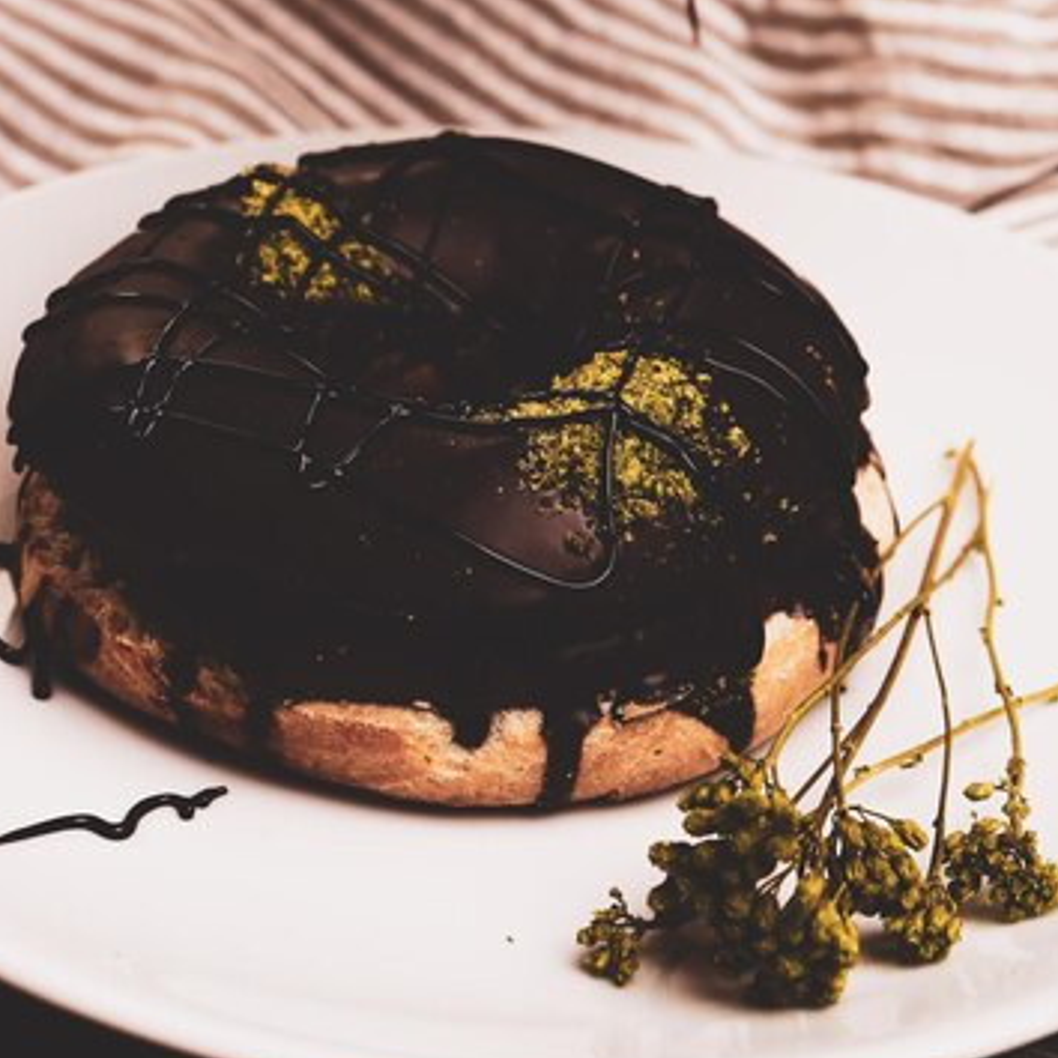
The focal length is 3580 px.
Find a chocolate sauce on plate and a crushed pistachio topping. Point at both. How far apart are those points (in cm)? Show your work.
Chocolate sauce on plate: pixel (109, 826), depth ≈ 44.6 cm
Crushed pistachio topping: pixel (632, 443), depth ≈ 46.5 cm
Gap across the image ≈ 8.1 cm
Depth gap = 46.5 − 44.6 = 1.9 cm
Distance = √(gap across the image² + depth gap²) = √(8.1² + 1.9²) = 8.3 cm
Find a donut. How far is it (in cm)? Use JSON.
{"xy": [446, 473], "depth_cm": 45.5}
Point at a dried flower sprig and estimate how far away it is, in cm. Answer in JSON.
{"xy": [847, 847], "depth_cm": 41.9}
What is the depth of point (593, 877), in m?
0.447
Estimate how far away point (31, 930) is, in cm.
41.9
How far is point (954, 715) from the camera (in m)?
0.482
